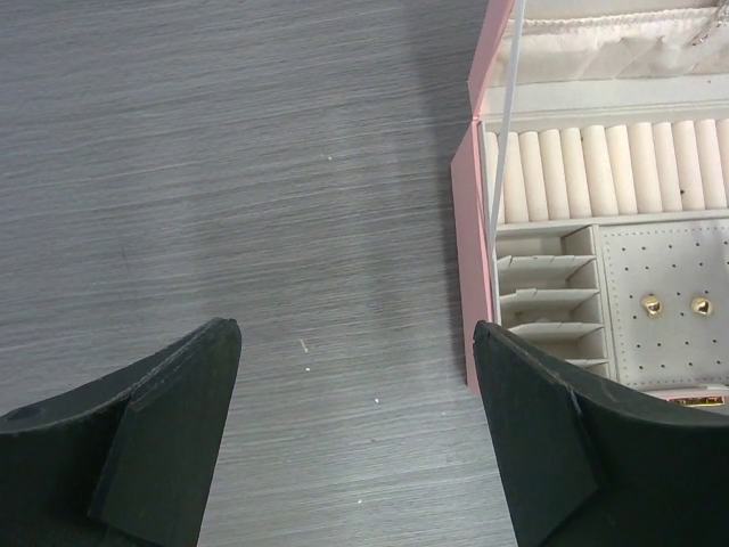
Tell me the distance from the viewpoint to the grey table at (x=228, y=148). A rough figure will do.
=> Roughly 35 cm.
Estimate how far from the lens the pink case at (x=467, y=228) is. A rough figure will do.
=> Roughly 29 cm.
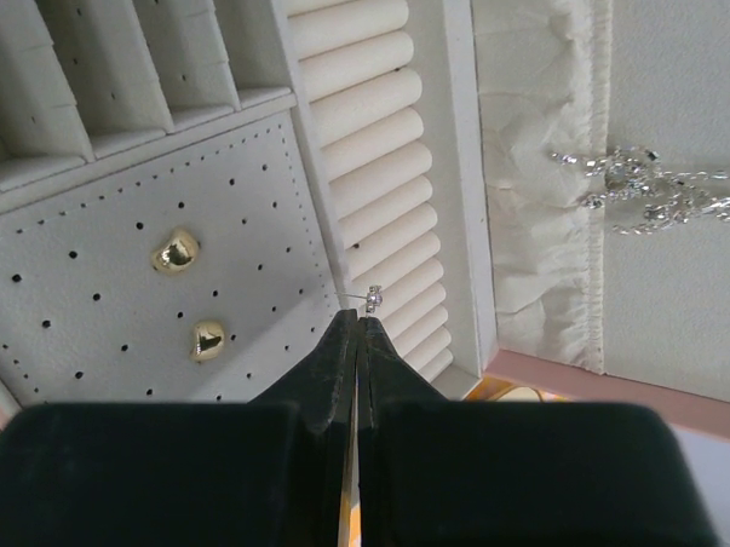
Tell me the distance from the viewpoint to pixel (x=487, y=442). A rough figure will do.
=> Roughly 3 cm.
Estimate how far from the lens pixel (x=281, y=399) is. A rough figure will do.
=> Roughly 8 cm.
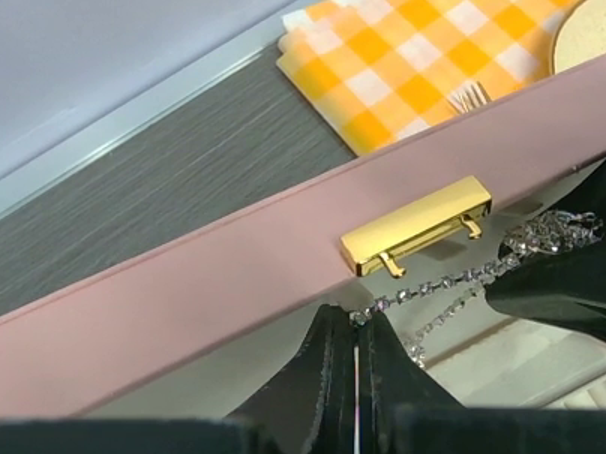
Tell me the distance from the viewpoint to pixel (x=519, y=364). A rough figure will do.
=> Roughly 27 cm.
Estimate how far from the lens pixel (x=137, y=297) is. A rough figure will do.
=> Roughly 12 cm.
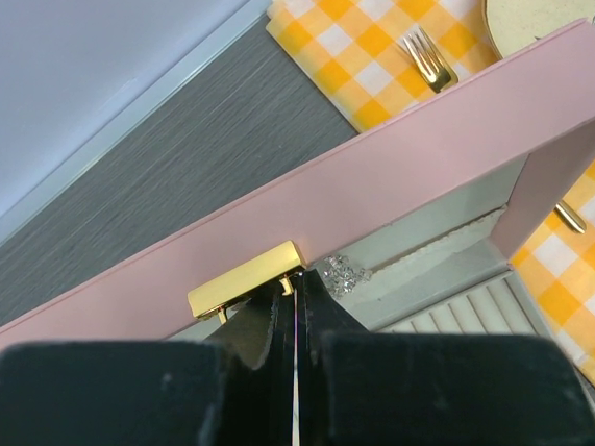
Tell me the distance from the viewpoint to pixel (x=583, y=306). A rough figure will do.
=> Roughly 31 cm.
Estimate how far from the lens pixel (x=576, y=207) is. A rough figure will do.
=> Roughly 32 cm.
